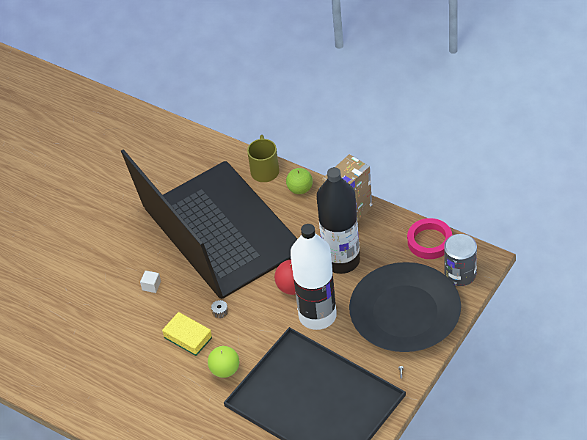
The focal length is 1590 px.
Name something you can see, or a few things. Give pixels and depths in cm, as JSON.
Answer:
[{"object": "block", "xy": [150, 281], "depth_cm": 370.8}, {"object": "plate", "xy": [405, 306], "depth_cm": 364.3}]

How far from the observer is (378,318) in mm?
3628

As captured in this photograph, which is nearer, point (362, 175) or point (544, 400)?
point (362, 175)

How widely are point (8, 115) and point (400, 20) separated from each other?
5.550 ft

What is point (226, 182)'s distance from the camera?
391.7 cm

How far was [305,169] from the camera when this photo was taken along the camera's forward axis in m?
3.872

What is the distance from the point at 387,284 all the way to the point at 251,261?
0.329m

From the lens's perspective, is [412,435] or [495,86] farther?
[495,86]

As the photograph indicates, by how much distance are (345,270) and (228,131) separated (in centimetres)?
147.0

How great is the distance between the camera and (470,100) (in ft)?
16.710

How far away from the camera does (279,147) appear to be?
503.0 cm

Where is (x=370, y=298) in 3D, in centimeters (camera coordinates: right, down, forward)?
(17.9, 18.2, 366.0)

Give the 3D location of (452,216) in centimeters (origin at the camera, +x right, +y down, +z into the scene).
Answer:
(48.0, -1.0, 479.3)

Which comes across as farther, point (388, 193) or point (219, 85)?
point (219, 85)

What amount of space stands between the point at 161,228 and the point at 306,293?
1.641ft

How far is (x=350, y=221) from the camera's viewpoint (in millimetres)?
3594

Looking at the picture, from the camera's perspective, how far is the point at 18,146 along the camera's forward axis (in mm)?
4069

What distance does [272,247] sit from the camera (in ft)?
12.385
